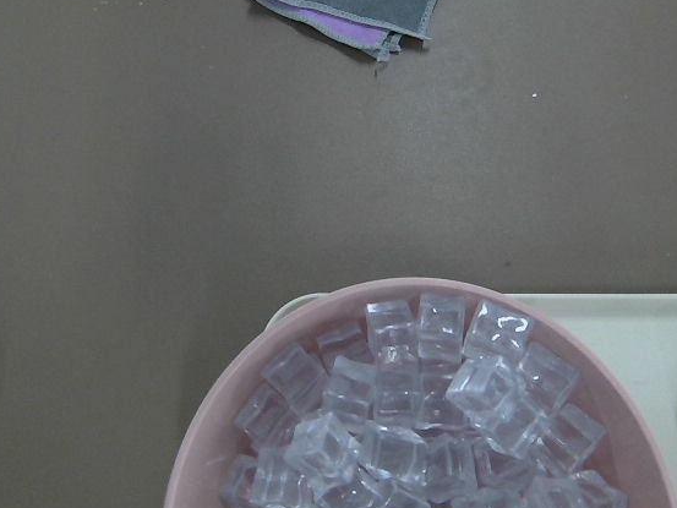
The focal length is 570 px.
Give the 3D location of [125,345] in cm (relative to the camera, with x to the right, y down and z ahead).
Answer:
(-12.8, 5.5, 34.8)

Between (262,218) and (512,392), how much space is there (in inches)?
7.71

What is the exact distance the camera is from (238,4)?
0.42m

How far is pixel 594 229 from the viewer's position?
0.36m

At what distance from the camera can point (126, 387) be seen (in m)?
0.34

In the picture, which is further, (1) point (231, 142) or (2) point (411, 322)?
(1) point (231, 142)

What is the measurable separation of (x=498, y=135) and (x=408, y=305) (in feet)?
0.58

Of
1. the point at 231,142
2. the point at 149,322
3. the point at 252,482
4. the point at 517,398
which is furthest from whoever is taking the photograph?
the point at 231,142

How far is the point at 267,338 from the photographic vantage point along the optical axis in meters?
0.24

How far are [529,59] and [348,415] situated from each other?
0.28 meters

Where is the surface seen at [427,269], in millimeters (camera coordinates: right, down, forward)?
(56, 10, 353)

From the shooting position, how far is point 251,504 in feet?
0.84

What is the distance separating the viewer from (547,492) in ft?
0.80

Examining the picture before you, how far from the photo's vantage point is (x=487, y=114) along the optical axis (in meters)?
0.38

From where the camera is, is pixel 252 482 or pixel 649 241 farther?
pixel 649 241

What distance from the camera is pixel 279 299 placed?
1.155 feet

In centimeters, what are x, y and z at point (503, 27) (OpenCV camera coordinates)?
(12.0, -16.4, 40.2)

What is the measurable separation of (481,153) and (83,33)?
0.980ft

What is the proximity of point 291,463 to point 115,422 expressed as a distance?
0.14 metres

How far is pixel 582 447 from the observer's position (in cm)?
25.1

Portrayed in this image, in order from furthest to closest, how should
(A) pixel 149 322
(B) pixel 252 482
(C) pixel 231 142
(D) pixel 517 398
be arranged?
(C) pixel 231 142 → (A) pixel 149 322 → (B) pixel 252 482 → (D) pixel 517 398

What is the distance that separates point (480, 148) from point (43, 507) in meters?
0.34

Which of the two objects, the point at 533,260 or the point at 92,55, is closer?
the point at 533,260
